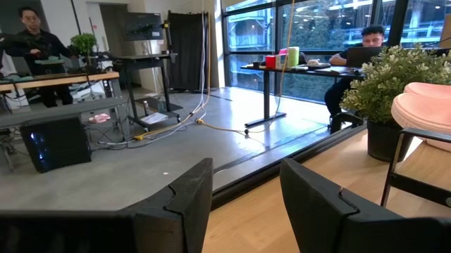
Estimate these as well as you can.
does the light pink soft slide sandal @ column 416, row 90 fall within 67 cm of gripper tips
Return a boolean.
true

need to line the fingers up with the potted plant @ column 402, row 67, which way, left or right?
That's right.

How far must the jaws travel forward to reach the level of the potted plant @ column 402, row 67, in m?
Close to 0.313 m.

